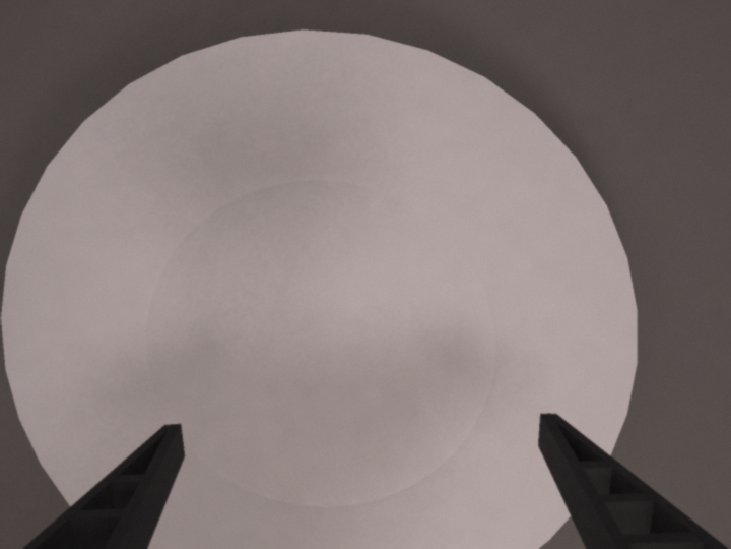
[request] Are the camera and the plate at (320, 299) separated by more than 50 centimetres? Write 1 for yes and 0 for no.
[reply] 0
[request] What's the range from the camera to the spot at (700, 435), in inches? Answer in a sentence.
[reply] Measured from the camera, the spot at (700, 435) is 11 inches away.
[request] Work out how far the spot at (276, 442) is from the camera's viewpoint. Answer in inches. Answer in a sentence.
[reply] The distance from the camera to the spot at (276, 442) is 11 inches.
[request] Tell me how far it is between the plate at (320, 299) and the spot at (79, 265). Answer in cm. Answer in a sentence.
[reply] In the real scene, the plate at (320, 299) and the spot at (79, 265) are separated by 10 centimetres, point to point.
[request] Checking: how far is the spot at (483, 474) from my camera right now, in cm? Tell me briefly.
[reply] The depth of the spot at (483, 474) is 29 centimetres.
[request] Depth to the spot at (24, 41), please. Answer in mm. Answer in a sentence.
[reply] The estimated depth of the spot at (24, 41) from the camera is 250 millimetres.
